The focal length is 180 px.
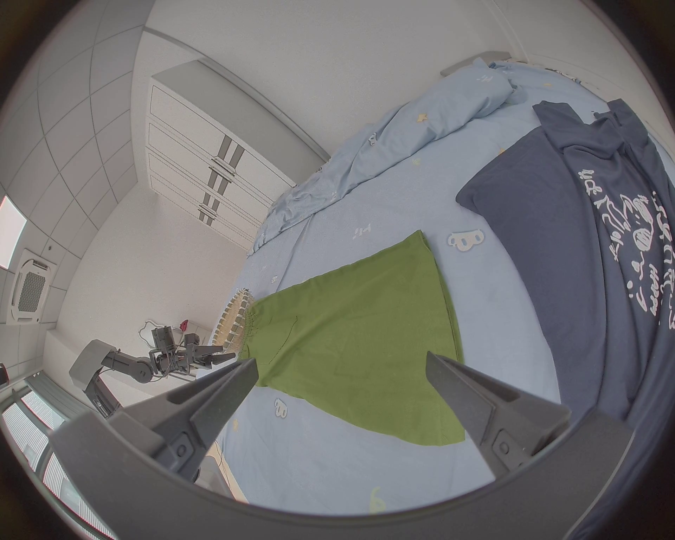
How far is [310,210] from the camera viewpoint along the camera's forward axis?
28.33 inches

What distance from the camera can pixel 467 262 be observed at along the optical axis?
0.668 ft

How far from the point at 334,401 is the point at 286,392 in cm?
11.7

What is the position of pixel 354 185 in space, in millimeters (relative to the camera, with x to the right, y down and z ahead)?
(57, -273, 549)

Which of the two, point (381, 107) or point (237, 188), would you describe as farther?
point (237, 188)

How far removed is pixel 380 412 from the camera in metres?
0.166

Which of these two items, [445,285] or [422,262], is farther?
[422,262]

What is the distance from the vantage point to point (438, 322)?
7.40 inches

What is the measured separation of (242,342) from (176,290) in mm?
3033

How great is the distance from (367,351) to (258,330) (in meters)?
0.330

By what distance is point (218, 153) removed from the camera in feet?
3.642

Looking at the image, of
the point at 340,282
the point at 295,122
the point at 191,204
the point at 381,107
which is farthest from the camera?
the point at 191,204

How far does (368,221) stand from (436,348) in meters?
0.307

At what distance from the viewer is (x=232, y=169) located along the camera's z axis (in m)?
1.232

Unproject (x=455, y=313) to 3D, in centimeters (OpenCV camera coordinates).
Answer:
(13.7, 4.9, 18.7)

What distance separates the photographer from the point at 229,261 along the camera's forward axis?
8.294ft

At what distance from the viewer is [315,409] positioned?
0.247m

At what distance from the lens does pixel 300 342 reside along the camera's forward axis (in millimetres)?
294

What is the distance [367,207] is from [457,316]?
0.342m

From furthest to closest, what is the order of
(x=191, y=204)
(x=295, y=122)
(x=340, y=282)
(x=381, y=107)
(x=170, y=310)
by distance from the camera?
(x=170, y=310), (x=191, y=204), (x=295, y=122), (x=381, y=107), (x=340, y=282)

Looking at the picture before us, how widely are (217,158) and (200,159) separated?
20.9 cm

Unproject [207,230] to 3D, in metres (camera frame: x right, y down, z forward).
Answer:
(-1.832, -0.576, 2.213)

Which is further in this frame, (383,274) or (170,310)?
(170,310)
